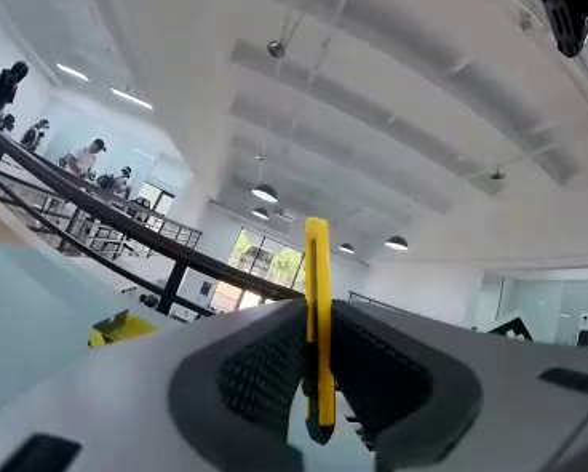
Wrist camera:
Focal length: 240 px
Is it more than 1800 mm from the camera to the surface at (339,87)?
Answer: Yes
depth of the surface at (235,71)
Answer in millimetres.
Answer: 3420 mm, roughly.
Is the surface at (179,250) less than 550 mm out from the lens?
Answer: No
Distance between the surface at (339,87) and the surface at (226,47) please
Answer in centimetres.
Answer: ~183.5 cm
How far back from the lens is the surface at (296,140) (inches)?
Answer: I'd estimate 181.9 in.
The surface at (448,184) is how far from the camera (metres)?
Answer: That's 4.282 m.
